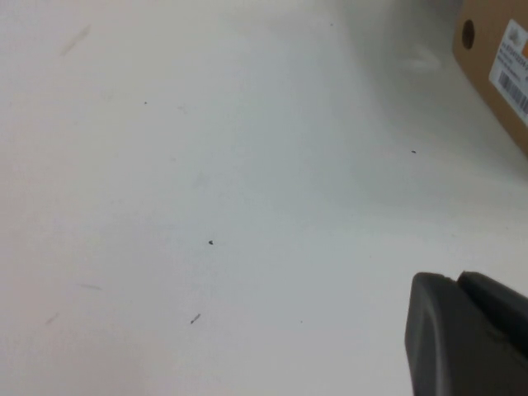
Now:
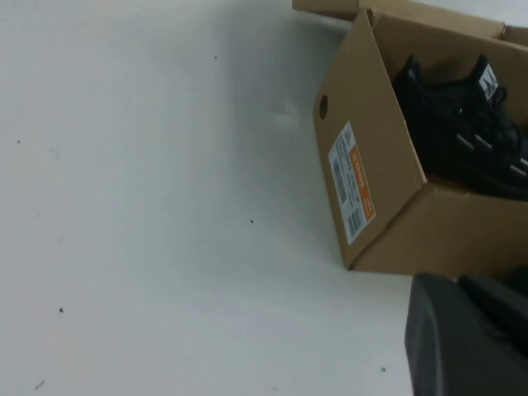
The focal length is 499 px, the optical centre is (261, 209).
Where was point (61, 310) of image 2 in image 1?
[210, 242]
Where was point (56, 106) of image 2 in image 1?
[177, 74]
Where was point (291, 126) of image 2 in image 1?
[432, 68]
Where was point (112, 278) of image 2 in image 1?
[262, 210]
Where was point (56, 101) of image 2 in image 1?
[177, 70]
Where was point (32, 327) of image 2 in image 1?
[179, 258]
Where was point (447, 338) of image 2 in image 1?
on the gripper
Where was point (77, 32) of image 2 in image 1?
[190, 21]
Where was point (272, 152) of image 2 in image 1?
[417, 90]
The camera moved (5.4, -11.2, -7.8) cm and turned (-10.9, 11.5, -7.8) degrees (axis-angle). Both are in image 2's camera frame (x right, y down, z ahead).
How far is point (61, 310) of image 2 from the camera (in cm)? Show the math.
Same point in image 1: (210, 242)
Lens distortion: small
With the camera's turn undone = (210, 242) rotated by (10.9, -11.5, 7.8) degrees = (107, 131)
Disparity in y = 131 − 310 = -179 px
Pixels from centre = 131 − 209 = -78 px
Depth = (focal length × move down − pixels from centre × move ahead) ÷ disparity = (499 × (-11.2) − (-78) × (-7.8)) ÷ (-179) = (-5588.8 − 608.4) ÷ (-179) = -6197.2 ÷ (-179) = 34.6 cm
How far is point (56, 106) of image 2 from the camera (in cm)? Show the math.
Same point in image 1: (177, 74)
Lens distortion: small
With the camera's turn undone = (177, 74) rotated by (10.9, -11.5, 7.8) degrees = (87, -65)
Disparity in y = -65 − 106 = -171 px
Pixels from centre = -65 − 209 = -274 px
Depth = (focal length × move down − pixels from centre × move ahead) ÷ disparity = (499 × (-11.2) − (-274) × (-7.8)) ÷ (-171) = (-5588.8 − 2137.2) ÷ (-171) = -7726 ÷ (-171) = 45.2 cm
